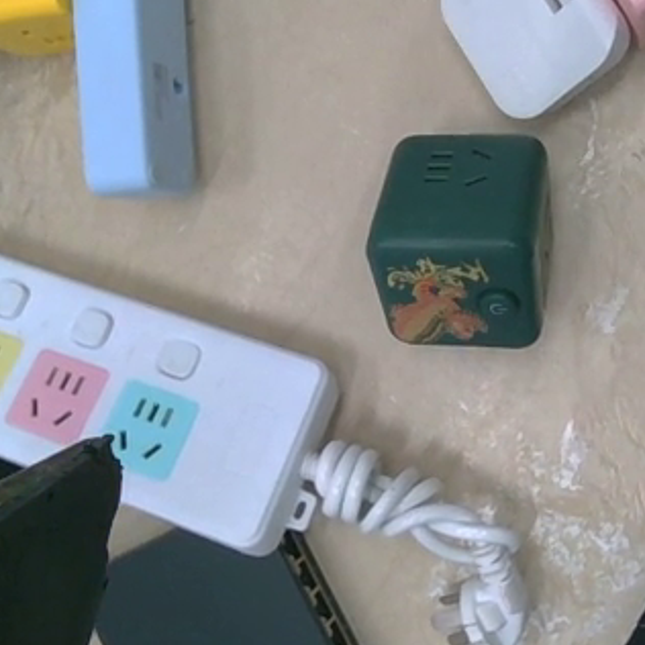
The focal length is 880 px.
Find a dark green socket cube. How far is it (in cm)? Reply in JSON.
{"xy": [460, 239], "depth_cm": 28.3}
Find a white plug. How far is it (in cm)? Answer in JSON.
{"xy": [525, 3], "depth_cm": 31.7}
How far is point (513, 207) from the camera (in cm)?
28.7
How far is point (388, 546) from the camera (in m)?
0.379
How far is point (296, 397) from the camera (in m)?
0.346
